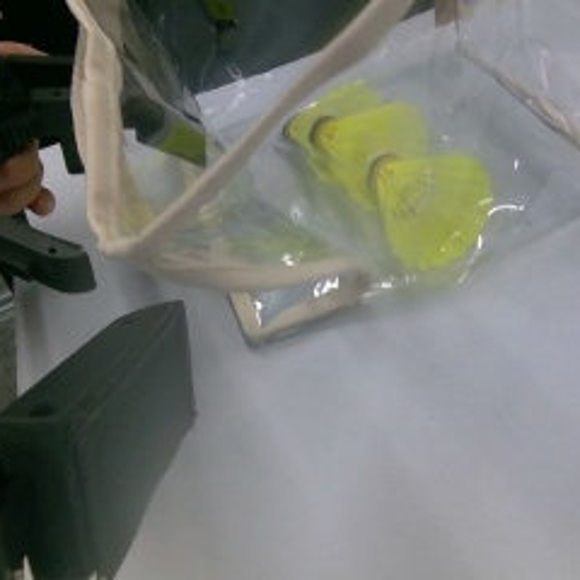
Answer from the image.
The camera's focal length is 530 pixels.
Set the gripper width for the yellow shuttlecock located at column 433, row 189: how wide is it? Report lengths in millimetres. 59 millimetres
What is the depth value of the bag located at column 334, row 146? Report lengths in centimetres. Somewhere near 31.4 centimetres.
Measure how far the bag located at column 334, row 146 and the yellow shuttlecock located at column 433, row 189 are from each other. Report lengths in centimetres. Looks like 6.9 centimetres.
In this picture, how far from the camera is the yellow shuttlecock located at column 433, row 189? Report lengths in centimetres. Depth: 28.7 centimetres.
